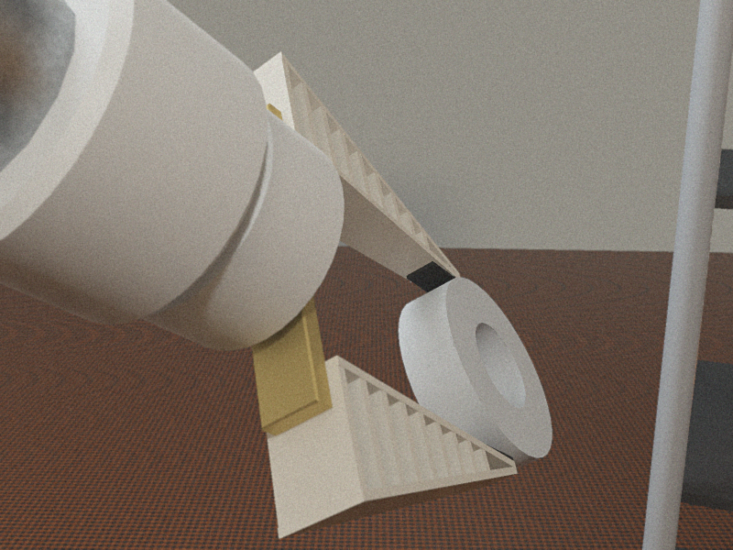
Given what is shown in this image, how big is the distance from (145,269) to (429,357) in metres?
0.13

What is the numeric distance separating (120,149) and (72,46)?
0.074 feet

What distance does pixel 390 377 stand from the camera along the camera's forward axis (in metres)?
2.54

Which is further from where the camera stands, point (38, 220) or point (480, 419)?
point (480, 419)

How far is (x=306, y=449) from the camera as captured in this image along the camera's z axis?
20.2cm

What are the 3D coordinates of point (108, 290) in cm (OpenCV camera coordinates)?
(-5.1, 0.3, 17.4)

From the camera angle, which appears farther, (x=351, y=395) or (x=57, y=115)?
(x=351, y=395)

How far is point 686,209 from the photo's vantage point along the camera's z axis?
0.56 metres

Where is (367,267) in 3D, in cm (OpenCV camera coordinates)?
(0.6, -3.3, 378.2)

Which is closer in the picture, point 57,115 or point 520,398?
point 57,115

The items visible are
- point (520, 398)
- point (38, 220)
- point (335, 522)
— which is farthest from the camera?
point (520, 398)

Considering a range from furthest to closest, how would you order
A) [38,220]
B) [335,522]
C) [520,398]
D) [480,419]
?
[520,398] → [480,419] → [335,522] → [38,220]

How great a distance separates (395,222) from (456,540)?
1.53m

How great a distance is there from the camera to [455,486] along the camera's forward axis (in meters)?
0.24

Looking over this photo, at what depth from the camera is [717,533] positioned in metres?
1.75

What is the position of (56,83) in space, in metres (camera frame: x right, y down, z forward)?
(-0.055, -0.034, 0.157)

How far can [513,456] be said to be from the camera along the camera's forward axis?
0.937 feet

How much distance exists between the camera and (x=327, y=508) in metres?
0.19

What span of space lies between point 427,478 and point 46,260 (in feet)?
0.36

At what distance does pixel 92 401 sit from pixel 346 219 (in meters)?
2.21

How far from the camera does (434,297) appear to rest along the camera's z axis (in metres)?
0.30

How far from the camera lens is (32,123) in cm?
15.6

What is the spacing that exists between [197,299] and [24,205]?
47 millimetres
